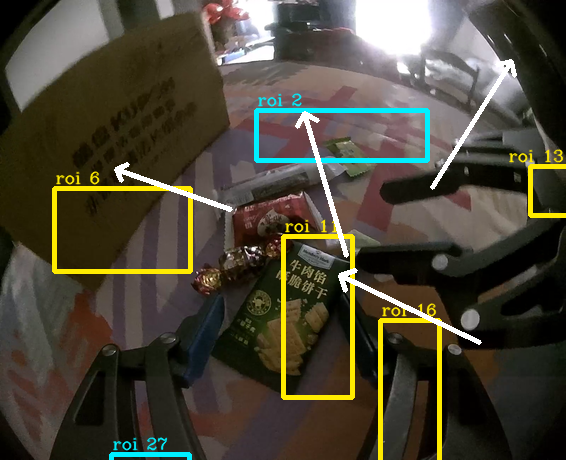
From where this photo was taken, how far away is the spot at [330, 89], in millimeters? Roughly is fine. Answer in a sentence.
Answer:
It's 273 millimetres away.
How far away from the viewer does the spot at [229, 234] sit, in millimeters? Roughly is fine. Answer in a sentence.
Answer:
It's about 139 millimetres away.
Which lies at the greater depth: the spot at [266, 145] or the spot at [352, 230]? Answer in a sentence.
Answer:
The spot at [266, 145] lies farther out.
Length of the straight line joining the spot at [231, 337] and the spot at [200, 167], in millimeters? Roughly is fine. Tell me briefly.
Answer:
161 millimetres or so.
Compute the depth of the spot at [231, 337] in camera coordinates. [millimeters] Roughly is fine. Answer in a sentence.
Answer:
It's roughly 111 millimetres from the lens.
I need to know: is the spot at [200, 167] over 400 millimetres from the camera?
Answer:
No
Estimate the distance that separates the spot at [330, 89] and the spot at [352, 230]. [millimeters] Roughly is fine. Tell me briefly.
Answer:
Best guess: 268 millimetres.
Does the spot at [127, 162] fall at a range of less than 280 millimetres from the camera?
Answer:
Yes
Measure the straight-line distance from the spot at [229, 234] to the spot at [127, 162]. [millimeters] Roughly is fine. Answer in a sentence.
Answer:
It's about 103 millimetres.
